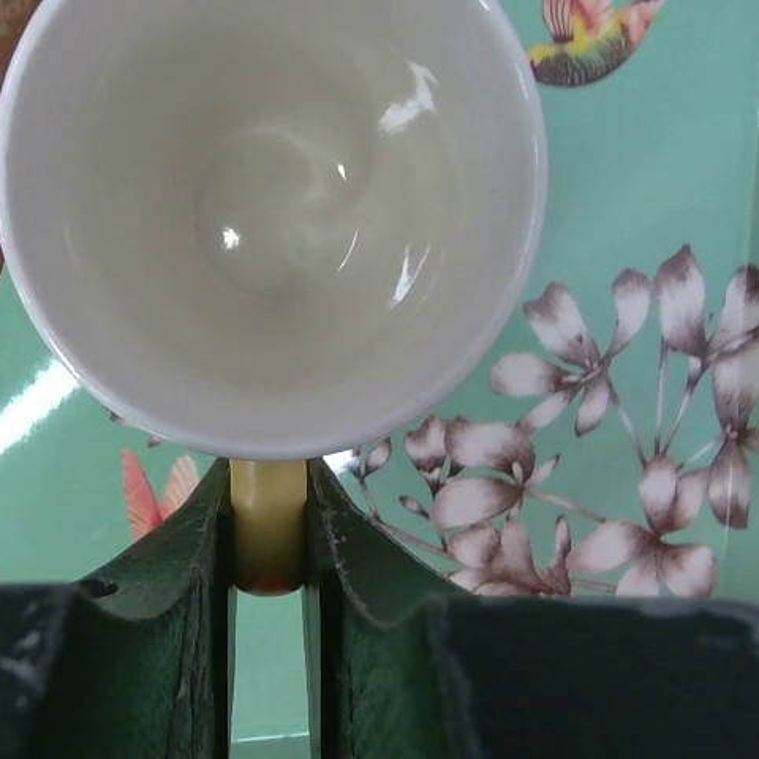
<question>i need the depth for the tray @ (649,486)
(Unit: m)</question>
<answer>0.213</answer>
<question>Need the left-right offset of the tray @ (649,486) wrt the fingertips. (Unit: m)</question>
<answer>right 0.129</answer>
